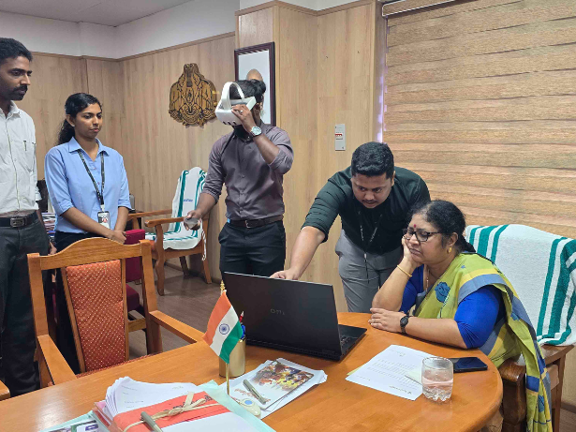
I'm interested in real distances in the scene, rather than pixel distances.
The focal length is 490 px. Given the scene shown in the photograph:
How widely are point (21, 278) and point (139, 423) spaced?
1716 millimetres

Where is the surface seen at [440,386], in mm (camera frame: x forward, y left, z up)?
(1193, -368, -411)

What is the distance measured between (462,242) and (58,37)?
17.6 feet

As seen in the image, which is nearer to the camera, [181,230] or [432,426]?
[432,426]

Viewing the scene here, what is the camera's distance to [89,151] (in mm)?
2730

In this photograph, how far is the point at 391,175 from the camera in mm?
1948

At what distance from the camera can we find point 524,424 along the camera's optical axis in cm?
161

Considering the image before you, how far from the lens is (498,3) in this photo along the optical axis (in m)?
2.71

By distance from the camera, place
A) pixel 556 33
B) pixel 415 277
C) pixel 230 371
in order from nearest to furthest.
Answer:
pixel 230 371 → pixel 415 277 → pixel 556 33

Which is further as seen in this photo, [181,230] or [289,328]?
[181,230]

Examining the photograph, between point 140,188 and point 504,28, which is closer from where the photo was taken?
point 504,28

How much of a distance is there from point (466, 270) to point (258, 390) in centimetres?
79

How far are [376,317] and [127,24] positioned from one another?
5184 millimetres

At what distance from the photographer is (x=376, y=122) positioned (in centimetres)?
337

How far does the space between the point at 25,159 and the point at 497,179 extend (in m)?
2.51

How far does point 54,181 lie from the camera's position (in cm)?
262

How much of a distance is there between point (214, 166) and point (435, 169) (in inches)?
54.6

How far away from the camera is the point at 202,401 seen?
43.1 inches

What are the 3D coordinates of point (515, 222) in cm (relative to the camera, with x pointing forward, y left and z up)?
(272, -125, -4)

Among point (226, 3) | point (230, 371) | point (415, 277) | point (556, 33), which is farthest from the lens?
point (226, 3)

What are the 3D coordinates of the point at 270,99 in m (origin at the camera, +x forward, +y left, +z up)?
(3.50, 0.13, 0.82)

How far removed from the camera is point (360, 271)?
7.50ft

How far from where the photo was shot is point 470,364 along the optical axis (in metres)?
1.37
